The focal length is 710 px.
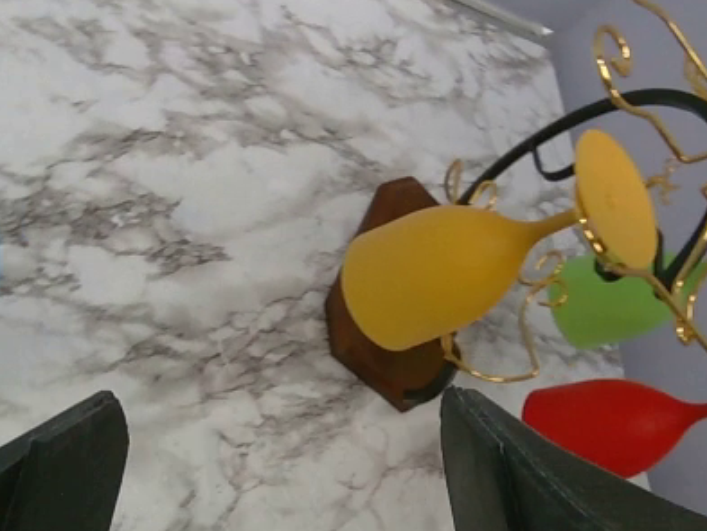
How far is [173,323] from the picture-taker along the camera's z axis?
492mm

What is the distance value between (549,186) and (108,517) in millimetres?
822

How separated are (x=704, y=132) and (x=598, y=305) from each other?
0.426 meters

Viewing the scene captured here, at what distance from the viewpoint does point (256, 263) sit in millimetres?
555

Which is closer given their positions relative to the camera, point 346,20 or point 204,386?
point 204,386

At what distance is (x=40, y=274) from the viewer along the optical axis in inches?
17.29

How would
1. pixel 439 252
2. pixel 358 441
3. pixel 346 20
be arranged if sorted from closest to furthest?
pixel 439 252
pixel 358 441
pixel 346 20

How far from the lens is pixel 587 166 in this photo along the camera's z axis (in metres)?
0.356

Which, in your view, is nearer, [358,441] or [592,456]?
[592,456]

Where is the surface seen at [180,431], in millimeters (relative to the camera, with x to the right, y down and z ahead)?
(-118, 113, 470)

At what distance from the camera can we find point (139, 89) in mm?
531

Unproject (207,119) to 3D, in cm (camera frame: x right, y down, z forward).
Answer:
(-11.7, -11.5, 56.6)

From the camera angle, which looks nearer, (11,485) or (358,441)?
(11,485)

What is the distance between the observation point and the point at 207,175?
0.549 m

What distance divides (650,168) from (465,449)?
0.879 m

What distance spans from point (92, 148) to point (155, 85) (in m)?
0.082

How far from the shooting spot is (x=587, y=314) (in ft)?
1.880

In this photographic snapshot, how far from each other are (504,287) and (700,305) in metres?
0.551

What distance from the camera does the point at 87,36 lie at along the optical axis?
51.5 cm

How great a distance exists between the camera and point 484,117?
835 millimetres

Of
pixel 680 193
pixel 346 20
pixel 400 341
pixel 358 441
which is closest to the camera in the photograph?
pixel 400 341

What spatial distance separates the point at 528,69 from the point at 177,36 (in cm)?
52.2

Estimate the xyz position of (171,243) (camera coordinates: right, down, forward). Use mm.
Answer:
(-132, -15, 510)
